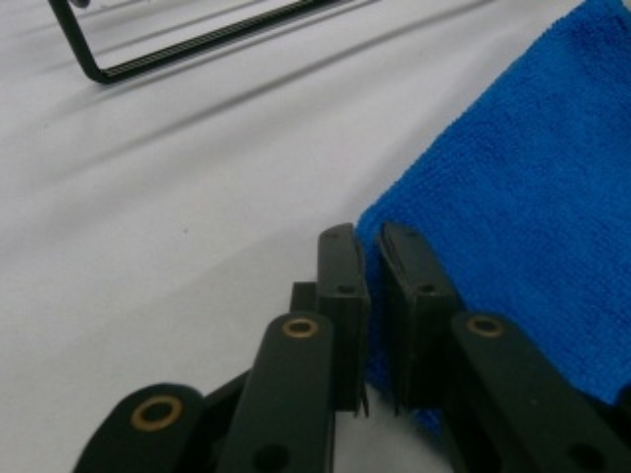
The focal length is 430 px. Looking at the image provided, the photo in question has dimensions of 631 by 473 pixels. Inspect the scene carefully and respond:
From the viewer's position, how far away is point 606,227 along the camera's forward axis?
0.10 meters

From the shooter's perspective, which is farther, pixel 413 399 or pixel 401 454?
pixel 401 454

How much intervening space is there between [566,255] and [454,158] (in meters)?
0.03

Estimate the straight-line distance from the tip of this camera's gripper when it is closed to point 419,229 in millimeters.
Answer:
22

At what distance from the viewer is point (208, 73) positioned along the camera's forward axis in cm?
14.2

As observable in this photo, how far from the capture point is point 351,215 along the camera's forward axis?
0.409 ft

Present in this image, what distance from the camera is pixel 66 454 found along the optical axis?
9.0 centimetres

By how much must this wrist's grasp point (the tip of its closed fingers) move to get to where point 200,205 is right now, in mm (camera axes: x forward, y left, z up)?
(6, 44, 16)

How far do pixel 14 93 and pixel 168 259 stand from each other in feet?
0.24

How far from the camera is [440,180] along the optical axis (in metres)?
0.10

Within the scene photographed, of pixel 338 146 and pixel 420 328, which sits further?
pixel 338 146

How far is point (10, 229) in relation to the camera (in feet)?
0.36

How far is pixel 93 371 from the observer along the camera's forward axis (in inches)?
3.84

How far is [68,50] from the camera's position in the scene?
0.14 m

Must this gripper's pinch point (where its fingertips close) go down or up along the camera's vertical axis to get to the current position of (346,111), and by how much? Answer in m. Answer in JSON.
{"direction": "up", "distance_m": 0.049}

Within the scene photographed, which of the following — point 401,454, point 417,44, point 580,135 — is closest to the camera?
point 401,454

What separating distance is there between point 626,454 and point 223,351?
0.08 meters

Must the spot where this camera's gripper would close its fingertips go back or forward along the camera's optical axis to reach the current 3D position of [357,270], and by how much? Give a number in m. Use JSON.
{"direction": "back", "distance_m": 0.034}

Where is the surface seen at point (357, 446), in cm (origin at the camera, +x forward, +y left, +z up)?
(9.7, -1.0, -4.8)

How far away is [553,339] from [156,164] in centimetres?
11.1

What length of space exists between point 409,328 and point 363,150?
0.251ft

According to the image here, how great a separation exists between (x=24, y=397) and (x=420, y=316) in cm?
8.7

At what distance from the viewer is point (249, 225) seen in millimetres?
119

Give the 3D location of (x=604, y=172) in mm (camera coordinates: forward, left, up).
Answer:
(115, -79, 18)

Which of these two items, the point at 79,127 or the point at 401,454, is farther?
the point at 79,127

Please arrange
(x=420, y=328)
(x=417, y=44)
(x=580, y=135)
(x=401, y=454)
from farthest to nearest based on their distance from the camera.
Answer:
(x=417, y=44) > (x=580, y=135) > (x=401, y=454) > (x=420, y=328)

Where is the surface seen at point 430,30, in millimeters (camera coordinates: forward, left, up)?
(167, -46, 81)
